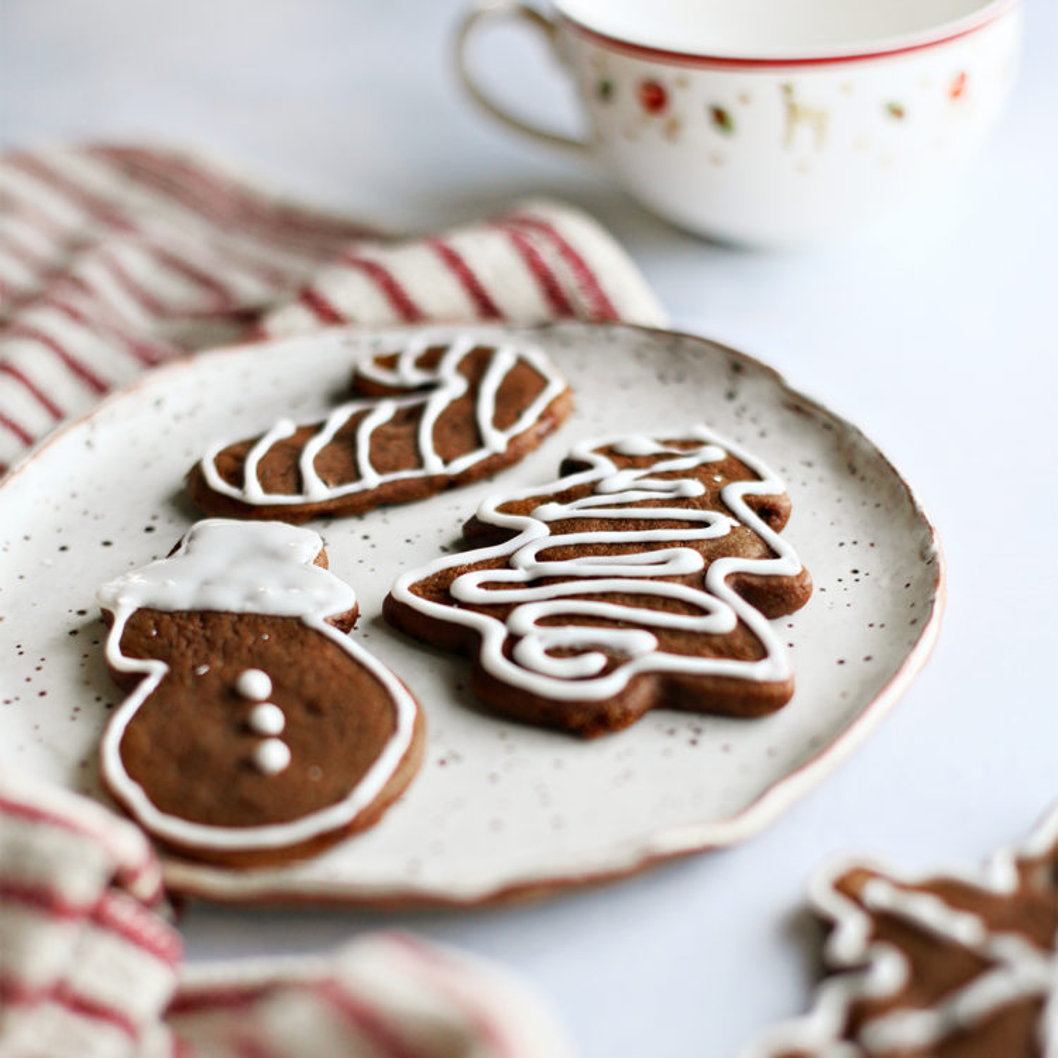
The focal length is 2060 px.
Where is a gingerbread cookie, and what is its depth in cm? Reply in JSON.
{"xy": [622, 588], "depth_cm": 36.2}
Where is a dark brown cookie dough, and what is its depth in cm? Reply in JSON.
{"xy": [394, 436], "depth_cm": 41.4}
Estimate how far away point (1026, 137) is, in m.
0.538
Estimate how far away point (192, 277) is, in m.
0.496
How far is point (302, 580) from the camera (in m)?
0.368
